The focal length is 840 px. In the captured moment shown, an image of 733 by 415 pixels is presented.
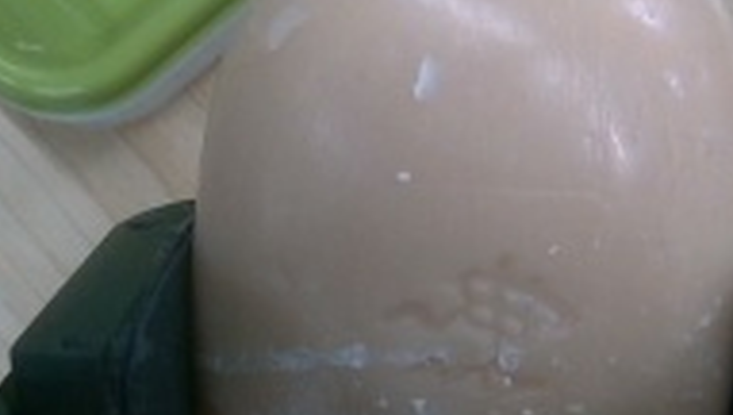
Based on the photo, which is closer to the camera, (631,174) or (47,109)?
(631,174)

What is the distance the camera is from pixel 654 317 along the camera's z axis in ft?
0.220

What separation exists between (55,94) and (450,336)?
11.0cm

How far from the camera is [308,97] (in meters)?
0.068

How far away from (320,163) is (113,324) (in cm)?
2.1

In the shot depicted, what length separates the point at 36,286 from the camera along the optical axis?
0.185 meters

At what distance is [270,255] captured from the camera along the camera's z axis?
0.229 feet

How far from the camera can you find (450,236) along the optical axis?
0.065 metres

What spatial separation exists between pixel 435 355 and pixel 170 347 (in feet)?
0.084

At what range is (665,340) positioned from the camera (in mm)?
68

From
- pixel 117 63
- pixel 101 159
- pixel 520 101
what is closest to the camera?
pixel 520 101

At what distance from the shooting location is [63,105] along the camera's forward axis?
154 mm

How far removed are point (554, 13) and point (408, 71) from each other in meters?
0.012

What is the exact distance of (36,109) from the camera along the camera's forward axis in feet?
0.508

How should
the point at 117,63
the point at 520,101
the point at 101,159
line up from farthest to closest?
the point at 101,159
the point at 117,63
the point at 520,101

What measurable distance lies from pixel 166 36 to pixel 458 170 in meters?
0.102

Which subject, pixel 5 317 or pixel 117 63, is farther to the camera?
pixel 5 317

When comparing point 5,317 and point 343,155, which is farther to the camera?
point 5,317

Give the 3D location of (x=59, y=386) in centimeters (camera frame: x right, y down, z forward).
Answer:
(-2.4, 1.4, 6.6)

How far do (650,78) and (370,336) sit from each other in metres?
0.030

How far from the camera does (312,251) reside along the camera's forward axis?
0.068m

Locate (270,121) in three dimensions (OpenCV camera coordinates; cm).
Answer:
(-0.8, -0.7, 6.9)

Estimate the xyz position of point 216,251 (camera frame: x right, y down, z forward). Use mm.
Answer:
(-13, 4, 75)
